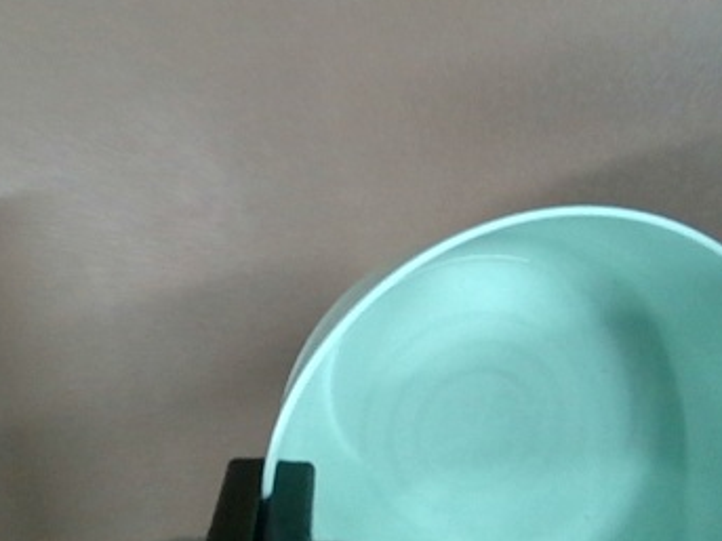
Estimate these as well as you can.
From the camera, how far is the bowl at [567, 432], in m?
It's about 0.216 m away.
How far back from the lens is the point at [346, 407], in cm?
Close to 21.3 cm.
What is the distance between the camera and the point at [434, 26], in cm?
Approximately 28.1 cm.
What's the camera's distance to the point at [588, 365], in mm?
Depth: 213 mm.
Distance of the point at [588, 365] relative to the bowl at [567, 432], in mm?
roughly 19 mm
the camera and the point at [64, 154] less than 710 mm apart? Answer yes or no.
Yes.
